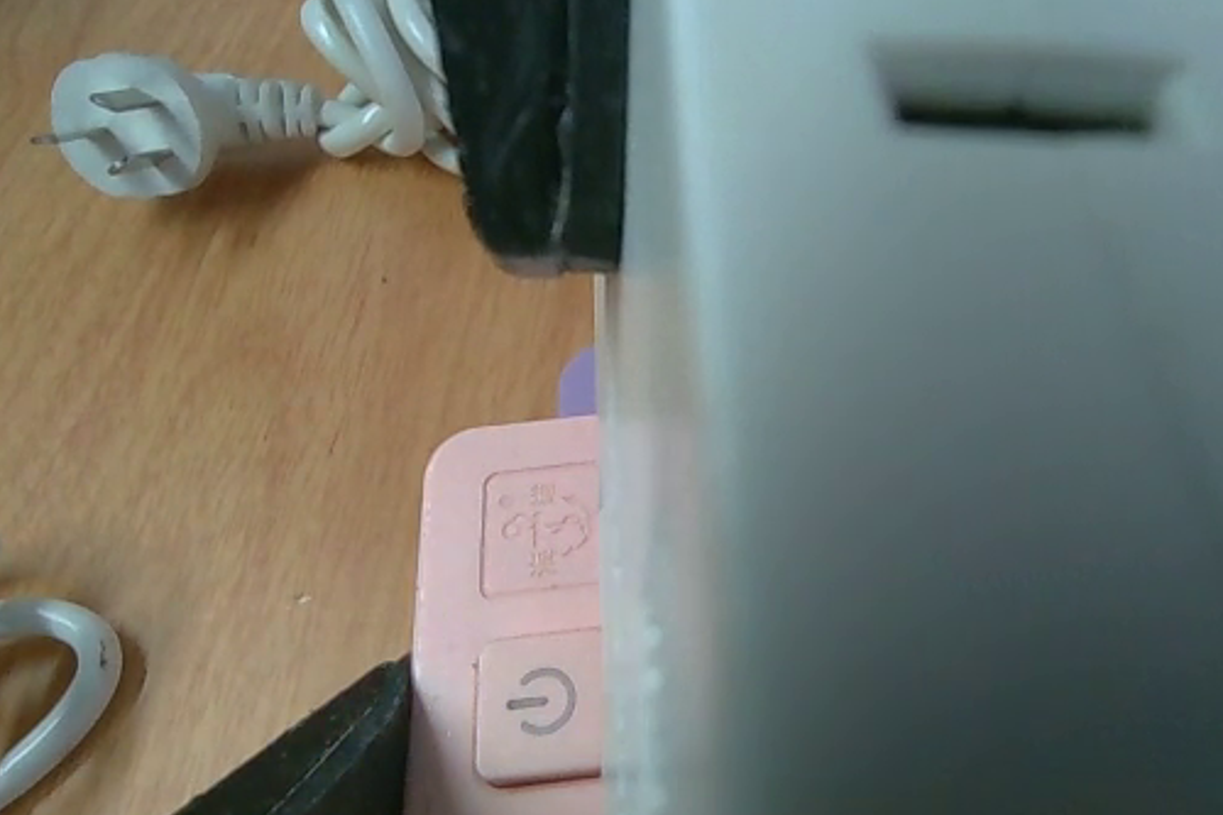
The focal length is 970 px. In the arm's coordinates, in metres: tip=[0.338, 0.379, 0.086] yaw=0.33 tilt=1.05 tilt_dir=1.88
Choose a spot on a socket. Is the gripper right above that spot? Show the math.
Socket: pixel (524, 644)
Spot straight below the gripper: (755, 721)
Error right in the image ≈ -0.021 m
Error up in the image ≈ 0.003 m
Image right, in the arm's axes = (cos(yaw), sin(yaw)) = (cos(0.33), sin(0.33)) = (0.946, 0.324)
Image up, in the arm's axes = (-sin(yaw), cos(yaw)) = (-0.324, 0.946)
Move = error right × image right + error up × image up = -0.021 × (0.946, 0.324) + 0.003 × (-0.324, 0.946) = (-0.021, -0.004) m
Target = tip + move = (0.338, 0.379) + (-0.021, -0.004) = (0.317, 0.375) m
Length of the move = √((-0.021)² + (-0.004)²) = 0.021 m
Lined up (within 0.02 m)? 0.021 ≥ 0.02, so no
